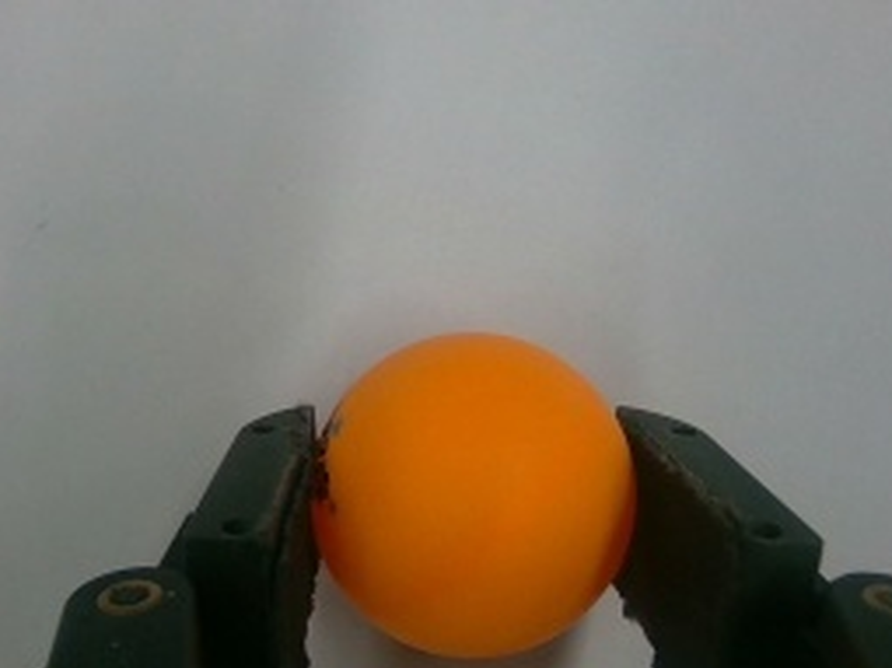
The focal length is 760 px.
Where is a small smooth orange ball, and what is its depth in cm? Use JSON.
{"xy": [473, 508], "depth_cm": 7.0}
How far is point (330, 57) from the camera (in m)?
0.124
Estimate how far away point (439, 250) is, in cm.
12.2
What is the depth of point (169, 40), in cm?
12.4
